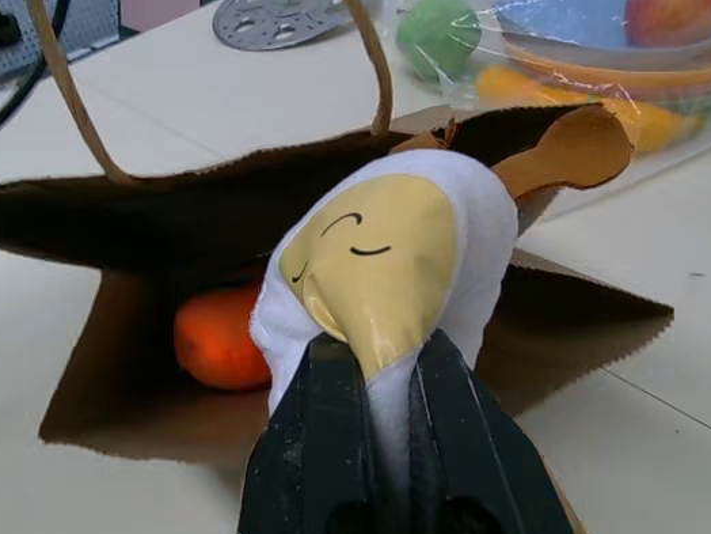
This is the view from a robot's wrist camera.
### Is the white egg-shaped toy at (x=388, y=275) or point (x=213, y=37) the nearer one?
the white egg-shaped toy at (x=388, y=275)

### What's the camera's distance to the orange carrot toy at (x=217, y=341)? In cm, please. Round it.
Maybe 22 cm.

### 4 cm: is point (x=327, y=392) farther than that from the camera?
yep

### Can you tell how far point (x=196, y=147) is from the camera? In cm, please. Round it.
Close to 47 cm.

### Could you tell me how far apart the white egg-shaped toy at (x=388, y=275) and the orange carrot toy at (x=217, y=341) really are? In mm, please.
They're about 154 mm apart.

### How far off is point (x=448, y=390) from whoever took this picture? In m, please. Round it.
Looks like 0.07 m.

